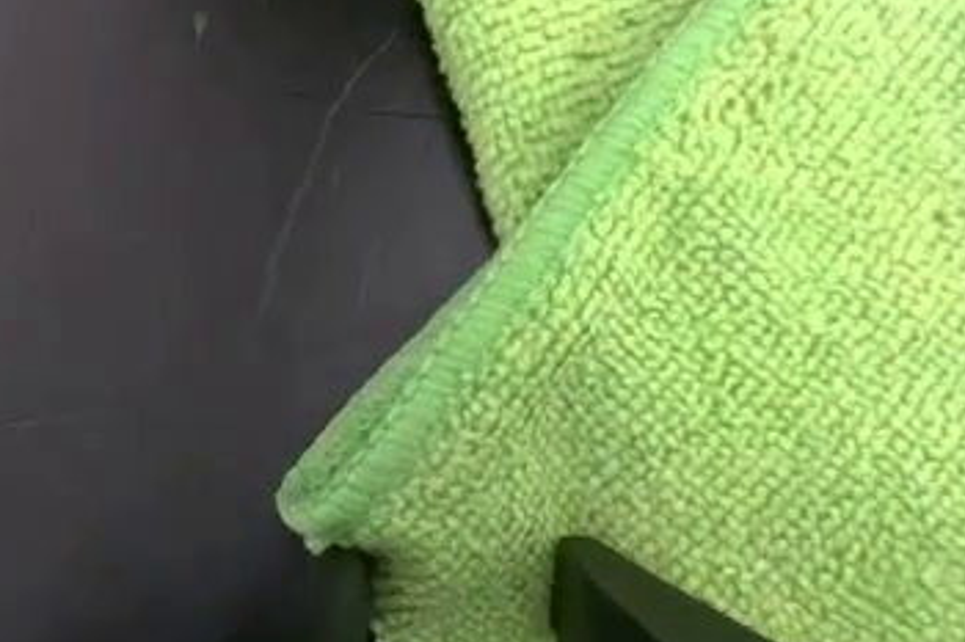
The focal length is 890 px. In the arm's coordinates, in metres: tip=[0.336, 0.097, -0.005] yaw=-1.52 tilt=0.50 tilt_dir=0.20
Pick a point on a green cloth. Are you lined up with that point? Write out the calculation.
Green cloth: at (839, 354)
Where the gripper would land: (458, 575)
Error right in the image: about 0.048 m
Error up in the image: about 0.028 m
Image right, in the arm's axes = (cos(yaw), sin(yaw)) = (cos(-1.52), sin(-1.52)) = (0.051, -0.999)
Image up, in the arm's axes = (-sin(yaw), cos(yaw)) = (0.999, 0.051)
Move = error right * image right + error up * image up = 0.048 * (0.051, -0.999) + 0.028 * (0.999, 0.051) = (0.030, -0.047) m
Goal = tip + move = (0.336, 0.097) + (0.030, -0.047) = (0.366, 0.050) m
Length of the move = sqrt(0.030^2 + (-0.047)^2) = 0.056 m
Lined up (within 0.02 m)? 0.056 >= 0.02, so no
